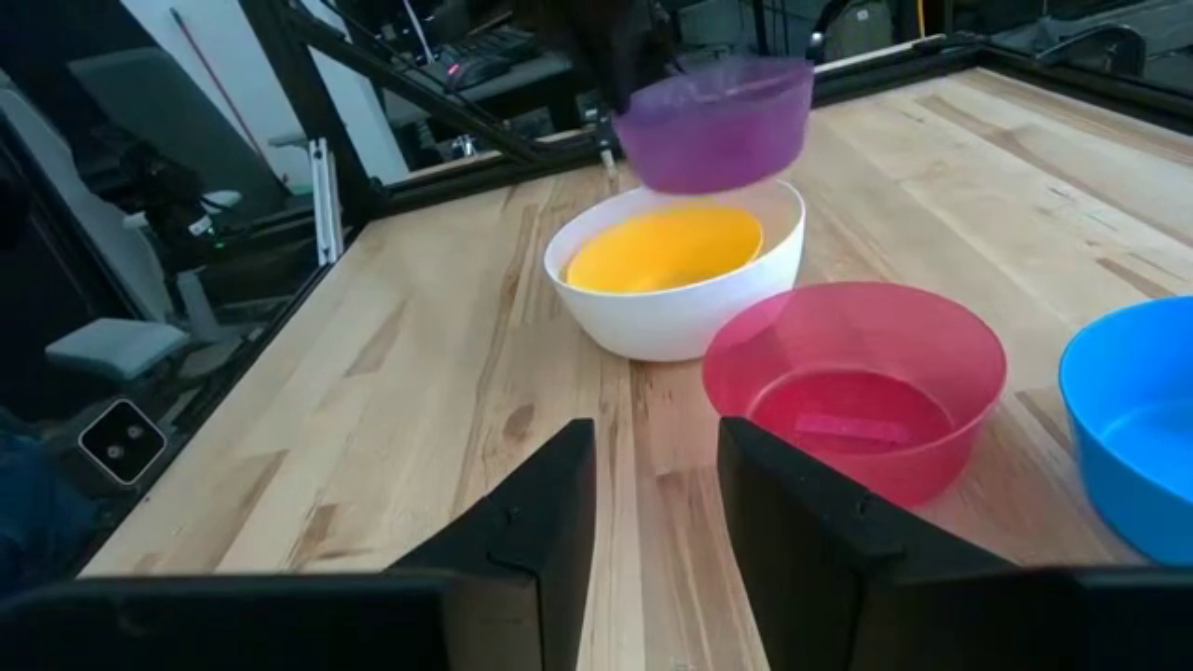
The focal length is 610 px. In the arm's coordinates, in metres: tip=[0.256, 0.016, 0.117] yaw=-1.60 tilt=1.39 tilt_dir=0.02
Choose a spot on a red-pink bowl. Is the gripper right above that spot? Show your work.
Red-pink bowl: at (856, 390)
Spot straight below the gripper: below the image
Error right in the image ≈ 0.080 m
Error up in the image ≈ 0.153 m
Image right, in the arm's axes = (cos(yaw), sin(yaw)) = (cos(-1.60), sin(-1.60)) = (-0.029, -1.000)
Image up, in the arm's axes = (-sin(yaw), cos(yaw)) = (1.000, -0.029)
Move = error right × image right + error up × image up = 0.080 × (-0.029, -1.000) + 0.153 × (1.000, -0.029) = (0.151, -0.084) m
Goal = tip + move = (0.256, 0.016) + (0.151, -0.084) = (0.407, -0.068) m
Distance to move = √(0.151² + (-0.084)²) = 0.173 m
Lined up (within 0.02 m)? 0.173 ≥ 0.02, so no
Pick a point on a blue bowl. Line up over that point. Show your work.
Blue bowl: at (1138, 420)
Spot straight below the gripper: below the image
Error right in the image ≈ 0.174 m
Error up in the image ≈ 0.104 m
Image right, in the arm's axes = (cos(yaw), sin(yaw)) = (cos(-1.60), sin(-1.60)) = (-0.029, -1.000)
Image up, in the arm's axes = (-sin(yaw), cos(yaw)) = (1.000, -0.029)
Move = error right × image right + error up × image up = 0.174 × (-0.029, -1.000) + 0.104 × (1.000, -0.029) = (0.099, -0.177) m
Goal = tip + move = (0.256, 0.016) + (0.099, -0.177) = (0.355, -0.161) m
Distance to move = √(0.099² + (-0.177)²) = 0.203 m
Lined up before moving (within 0.02 m)? 0.203 ≥ 0.02, so no
